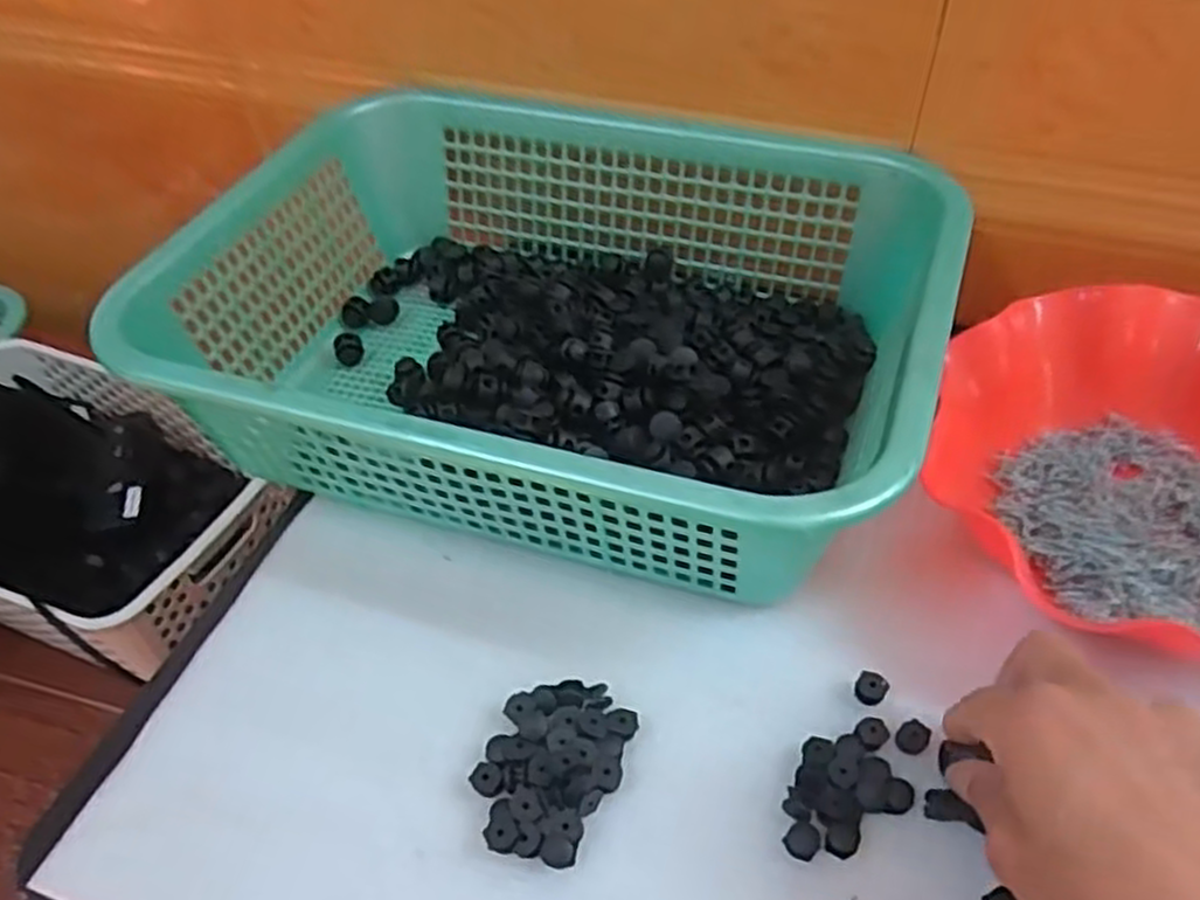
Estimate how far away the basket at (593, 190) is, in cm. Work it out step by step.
Edges: (102, 293), (921, 462)
Actual size: about 45.2 cm
Size in the image = sqrt((921 - 102)^2 + (462 - 293)^2) = 836 px
Focal length: about 890 px
Depth = focal length * actual size / size in the image = 890 * 45.2 / 836 = 48.1 cm
